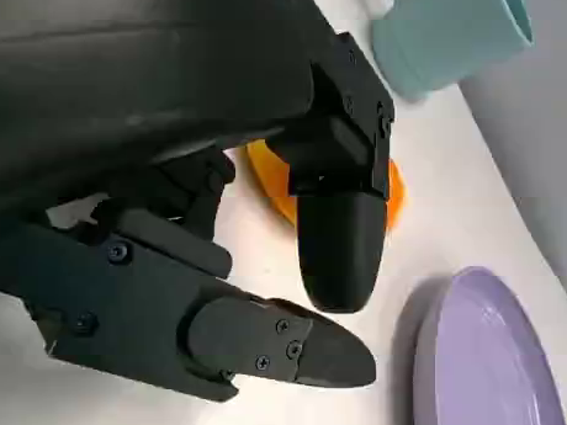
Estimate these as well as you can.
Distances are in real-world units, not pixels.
I'd like to know the distance between pixel (22, 376) and pixel (369, 0). Tell me briefly.
Answer:
Close to 34.7 centimeters.
I'd like to know the distance between pixel (444, 195) and pixel (11, 394). Tell me briefly.
Answer:
Close to 31.0 centimeters.
I'd like to know the distance between pixel (539, 349) and pixel (473, 261). Tell me briefly.
Answer:
Close to 8.1 centimeters.
Quick one: pixel (528, 233) or pixel (473, 261), which is farther out from the camera? Answer in a sentence.
Answer:
That would be pixel (528, 233).
Please report the distance between the lens and pixel (539, 349). Tell me briefly.
Answer:
About 34.6 centimeters from the camera.
